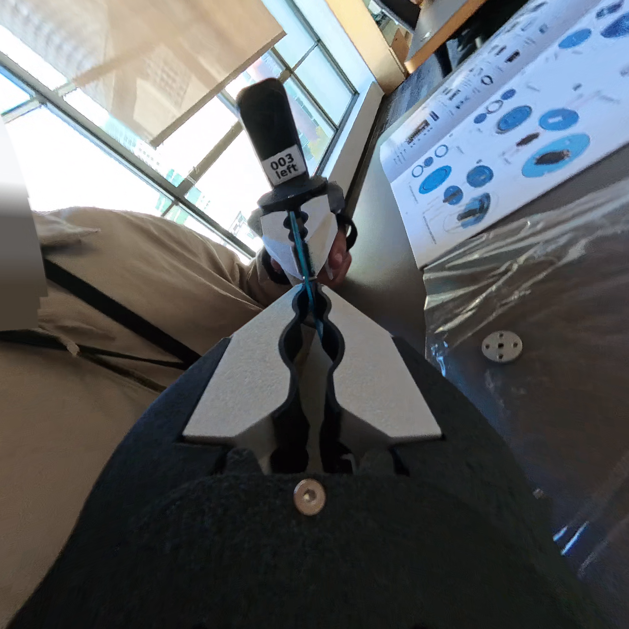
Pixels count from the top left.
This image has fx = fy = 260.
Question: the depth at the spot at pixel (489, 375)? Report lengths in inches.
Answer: 6.1 inches

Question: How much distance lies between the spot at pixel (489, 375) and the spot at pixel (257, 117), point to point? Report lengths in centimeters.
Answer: 26.5 centimeters

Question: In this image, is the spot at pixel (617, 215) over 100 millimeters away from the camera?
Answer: yes

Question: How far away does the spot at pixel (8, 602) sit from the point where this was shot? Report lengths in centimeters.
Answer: 15.9 centimeters

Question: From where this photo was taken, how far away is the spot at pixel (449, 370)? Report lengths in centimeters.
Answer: 17.4 centimeters

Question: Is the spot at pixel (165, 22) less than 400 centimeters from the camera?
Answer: yes

